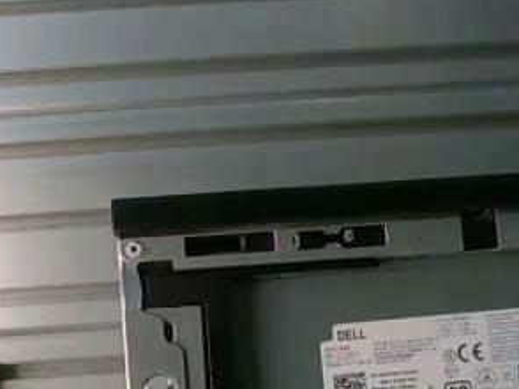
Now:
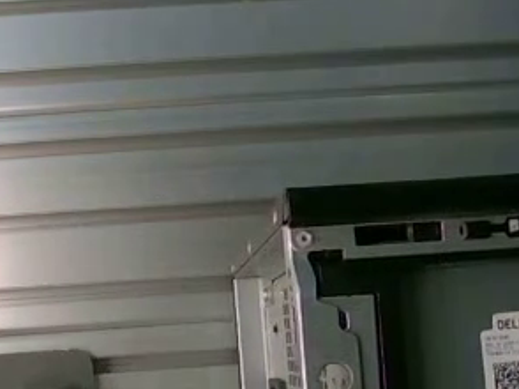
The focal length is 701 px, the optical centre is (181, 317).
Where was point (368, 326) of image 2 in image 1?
[194, 338]
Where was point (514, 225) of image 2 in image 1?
[349, 235]
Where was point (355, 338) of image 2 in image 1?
[181, 350]
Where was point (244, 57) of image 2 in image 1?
[152, 62]
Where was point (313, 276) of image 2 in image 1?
[140, 288]
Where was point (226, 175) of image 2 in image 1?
[133, 181]
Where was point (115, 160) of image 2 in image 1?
[21, 165]
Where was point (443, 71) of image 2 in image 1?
[353, 76]
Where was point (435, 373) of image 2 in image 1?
[272, 385]
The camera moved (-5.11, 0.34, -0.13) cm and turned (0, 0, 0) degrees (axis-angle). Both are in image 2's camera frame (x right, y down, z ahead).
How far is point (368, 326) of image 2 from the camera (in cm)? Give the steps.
Same point in image 1: (194, 338)
Lens distortion: small
With the camera's turn undone = (194, 338) rotated by (0, 0, 0) degrees = (194, 338)
Parallax in x = 194 - 368 = -174 px
Pixels from centre = 194 - 181 = 13 px
Depth = (focal length * move right - pixels from centre * move ahead) / parallax = (701 * (-5.11) - 13 * (-0.13)) / (-174) = (-3582.11 - (-1.69)) / (-174) = -3580.42 / (-174) = 20.6 cm
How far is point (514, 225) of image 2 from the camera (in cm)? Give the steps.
Same point in image 1: (349, 235)
Lens distortion: small
With the camera's turn undone = (349, 235) rotated by (0, 0, 0) degrees = (349, 235)
Parallax in x = 349 - 514 = -165 px
Pixels from centre = 349 - 181 = 168 px
Depth = (focal length * move right - pixels from centre * move ahead) / parallax = (701 * (-5.11) - 168 * (-0.13)) / (-165) = (-3582.11 - (-21.84)) / (-165) = -3560.27 / (-165) = 21.6 cm
